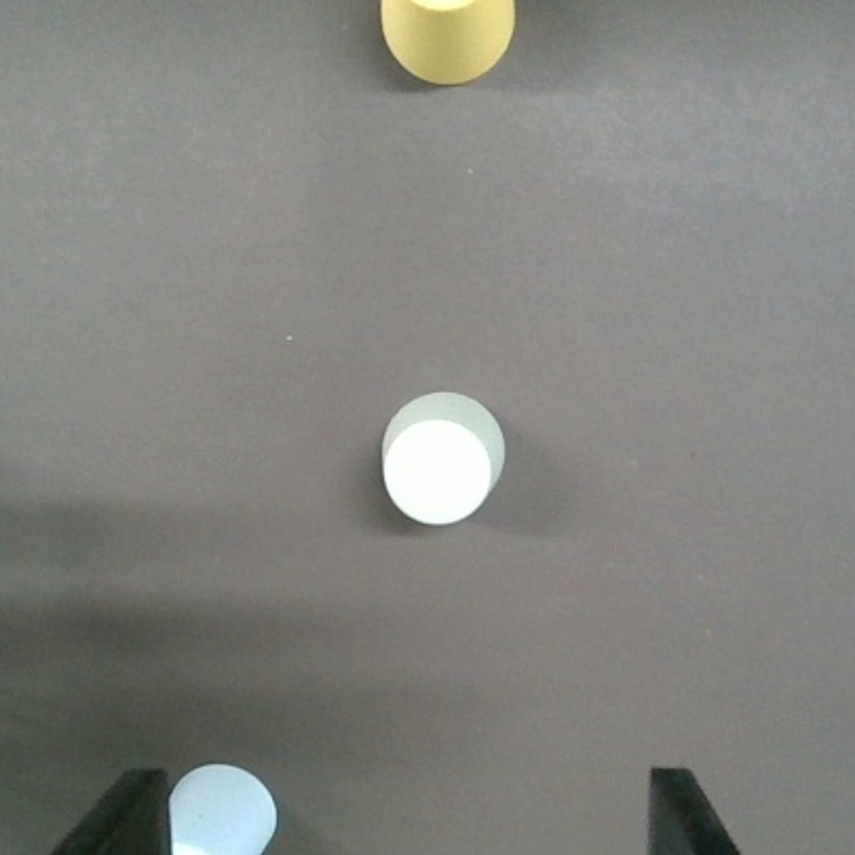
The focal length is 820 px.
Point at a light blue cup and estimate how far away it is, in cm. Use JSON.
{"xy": [212, 847], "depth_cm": 48.9}
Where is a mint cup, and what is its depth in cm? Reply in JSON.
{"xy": [442, 459], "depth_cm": 42.7}
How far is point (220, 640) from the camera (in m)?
0.542
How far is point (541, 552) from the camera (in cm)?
52.4
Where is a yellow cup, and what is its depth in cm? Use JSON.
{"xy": [446, 32], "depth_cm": 41.1}
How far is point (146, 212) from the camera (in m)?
0.489
